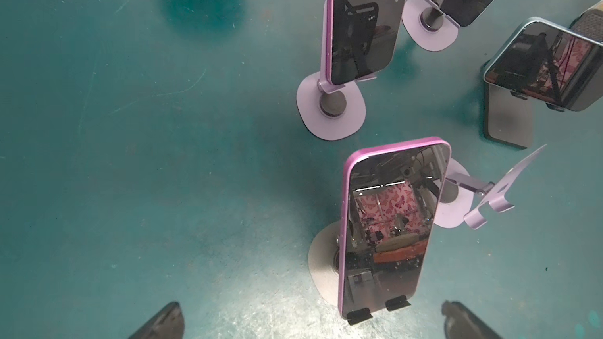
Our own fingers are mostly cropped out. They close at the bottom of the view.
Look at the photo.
From where the picture was taken, the phone at 392,190 is about seventeen centimetres away.
From where the picture was taken, the purple stand at 434,41 is about thirty-seven centimetres away.
To reach the phone at 392,190, the hand has to go right.
To line the gripper up with the purple stand at 434,41, it needs to move eighteen centimetres to the right.
